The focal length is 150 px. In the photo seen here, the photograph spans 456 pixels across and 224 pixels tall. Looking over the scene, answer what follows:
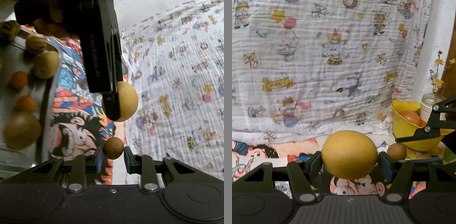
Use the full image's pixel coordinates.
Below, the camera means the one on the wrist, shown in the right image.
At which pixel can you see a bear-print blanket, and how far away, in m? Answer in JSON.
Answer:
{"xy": [309, 59], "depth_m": 0.298}

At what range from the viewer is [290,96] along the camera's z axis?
31.7cm

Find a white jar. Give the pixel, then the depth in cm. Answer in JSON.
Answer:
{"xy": [429, 105], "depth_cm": 35.4}

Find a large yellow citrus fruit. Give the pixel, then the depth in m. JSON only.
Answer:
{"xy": [349, 155], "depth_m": 0.133}

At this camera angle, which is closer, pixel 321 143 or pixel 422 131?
pixel 422 131

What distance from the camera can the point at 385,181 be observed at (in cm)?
29.1

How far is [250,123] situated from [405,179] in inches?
13.30

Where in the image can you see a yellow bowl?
[405,134]

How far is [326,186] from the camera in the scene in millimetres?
260

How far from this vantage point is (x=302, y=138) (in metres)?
0.366

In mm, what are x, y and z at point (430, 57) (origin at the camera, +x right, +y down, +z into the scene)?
(301, -195, 434)

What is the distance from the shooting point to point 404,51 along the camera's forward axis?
39.2 centimetres

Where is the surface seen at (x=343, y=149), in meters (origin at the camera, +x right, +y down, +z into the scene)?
(-0.001, 0.035, 0.136)

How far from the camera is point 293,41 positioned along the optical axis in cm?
26.5

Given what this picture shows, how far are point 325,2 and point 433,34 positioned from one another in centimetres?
40.7

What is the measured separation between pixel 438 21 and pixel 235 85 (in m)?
0.661

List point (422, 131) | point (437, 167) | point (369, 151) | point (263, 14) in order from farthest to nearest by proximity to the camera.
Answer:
point (263, 14), point (422, 131), point (369, 151), point (437, 167)

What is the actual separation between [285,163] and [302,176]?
238 millimetres

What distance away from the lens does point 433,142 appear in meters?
0.368

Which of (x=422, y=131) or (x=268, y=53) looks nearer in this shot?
(x=422, y=131)

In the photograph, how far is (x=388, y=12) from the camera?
1.007ft

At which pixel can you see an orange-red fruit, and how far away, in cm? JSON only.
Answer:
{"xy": [410, 117], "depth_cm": 38.2}

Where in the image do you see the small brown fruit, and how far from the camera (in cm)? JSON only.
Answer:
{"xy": [397, 151], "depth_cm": 17.7}
